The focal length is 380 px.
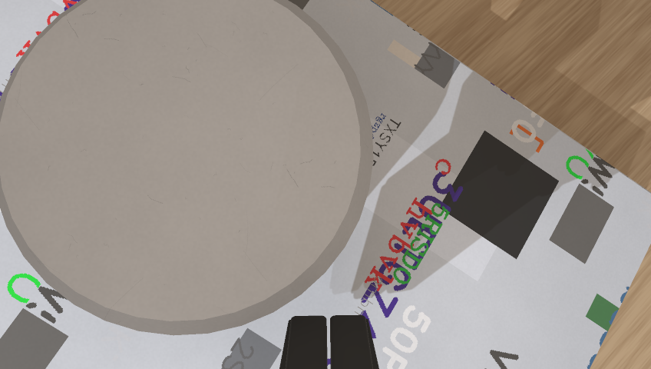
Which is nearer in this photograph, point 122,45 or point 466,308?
point 122,45

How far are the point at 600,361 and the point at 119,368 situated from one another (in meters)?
0.176

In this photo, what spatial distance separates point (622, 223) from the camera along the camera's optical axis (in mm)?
131

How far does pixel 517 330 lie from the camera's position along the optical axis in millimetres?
123

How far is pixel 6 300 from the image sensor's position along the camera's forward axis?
0.107 m

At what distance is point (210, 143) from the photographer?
0.274 ft

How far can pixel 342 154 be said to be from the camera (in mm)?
87

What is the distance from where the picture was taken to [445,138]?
127 millimetres

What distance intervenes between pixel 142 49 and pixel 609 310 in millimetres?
161

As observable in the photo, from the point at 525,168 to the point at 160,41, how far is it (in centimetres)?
11.8

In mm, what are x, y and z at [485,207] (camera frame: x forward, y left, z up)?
(126, -54, -8)

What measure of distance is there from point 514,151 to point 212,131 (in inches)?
3.98

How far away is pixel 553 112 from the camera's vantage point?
0.159 meters

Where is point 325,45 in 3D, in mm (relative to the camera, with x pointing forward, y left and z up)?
(89, 0, 33)

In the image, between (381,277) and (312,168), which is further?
(381,277)

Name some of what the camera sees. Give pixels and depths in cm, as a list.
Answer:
- book (430, 241): 12.3 cm
- can (183, 159): 8.2 cm

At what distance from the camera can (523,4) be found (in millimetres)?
163

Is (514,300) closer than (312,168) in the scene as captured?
No
